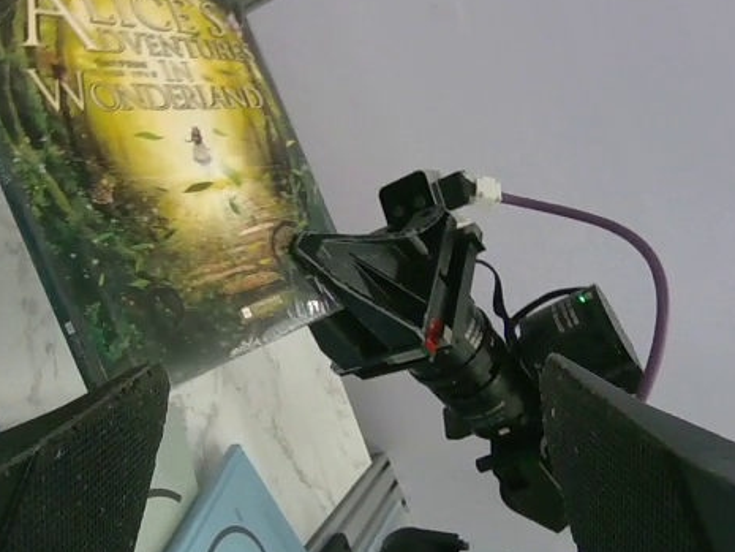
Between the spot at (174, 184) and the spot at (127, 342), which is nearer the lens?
the spot at (127, 342)
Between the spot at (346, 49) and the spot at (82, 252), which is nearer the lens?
the spot at (82, 252)
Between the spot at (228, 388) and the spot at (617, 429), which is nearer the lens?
the spot at (617, 429)
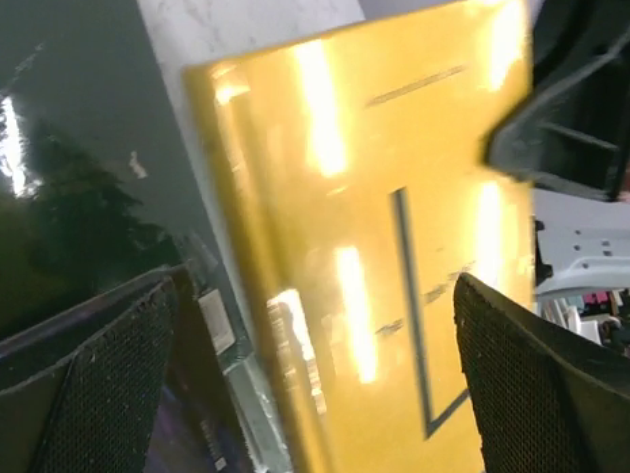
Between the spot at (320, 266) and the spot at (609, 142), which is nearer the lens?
the spot at (320, 266)
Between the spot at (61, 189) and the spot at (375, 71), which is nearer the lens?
the spot at (375, 71)
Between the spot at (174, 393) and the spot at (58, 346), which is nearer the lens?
the spot at (58, 346)
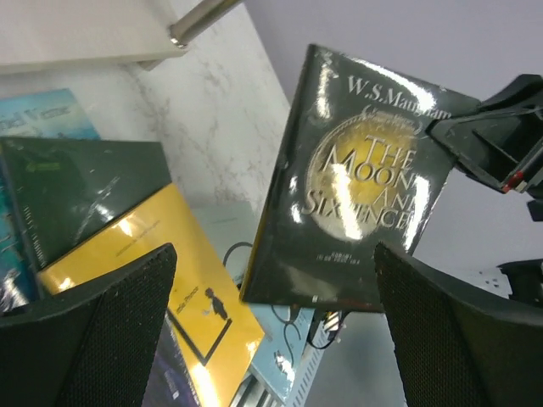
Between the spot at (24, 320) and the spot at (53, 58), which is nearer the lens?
the spot at (24, 320)
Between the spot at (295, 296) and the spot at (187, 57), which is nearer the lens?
the spot at (295, 296)
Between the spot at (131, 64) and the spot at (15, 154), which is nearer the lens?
the spot at (15, 154)
